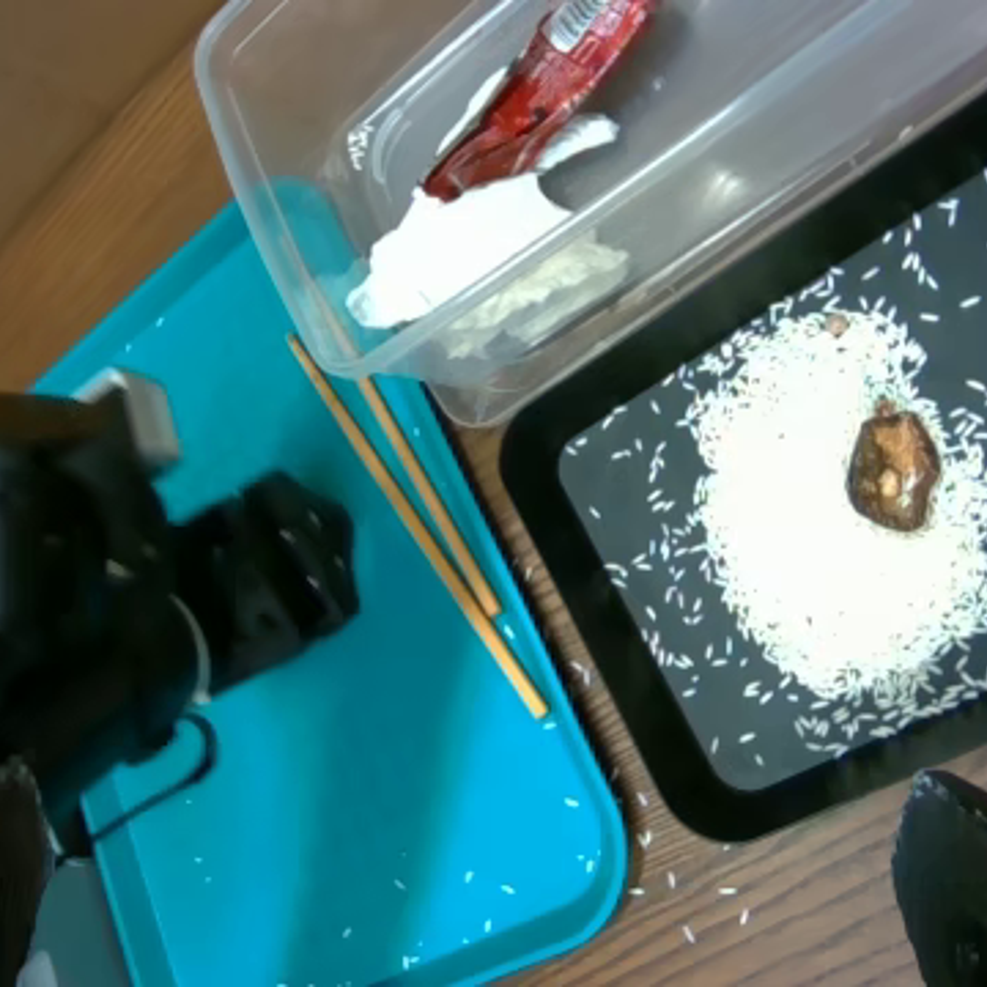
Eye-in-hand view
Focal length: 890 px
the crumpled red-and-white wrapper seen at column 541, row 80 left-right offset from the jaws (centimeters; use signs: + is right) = 3
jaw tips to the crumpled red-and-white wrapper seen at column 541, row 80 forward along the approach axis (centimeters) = 34
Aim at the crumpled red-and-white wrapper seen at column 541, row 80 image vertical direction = up
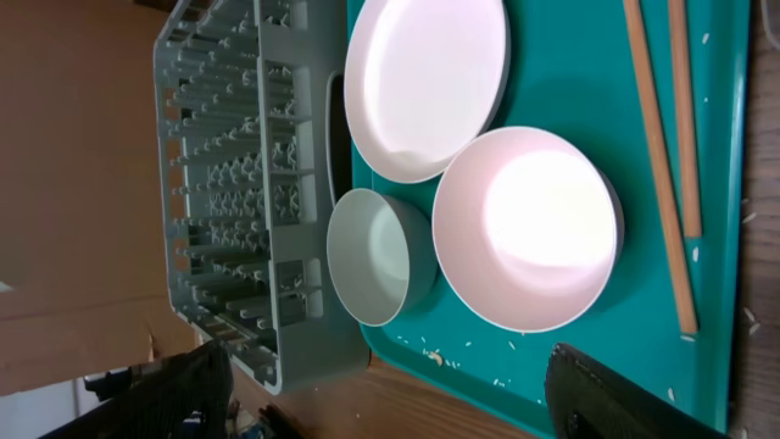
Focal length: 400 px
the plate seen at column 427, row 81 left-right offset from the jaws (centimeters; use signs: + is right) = 3
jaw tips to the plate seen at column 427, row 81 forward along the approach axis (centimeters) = 28
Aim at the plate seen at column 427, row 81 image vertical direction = up
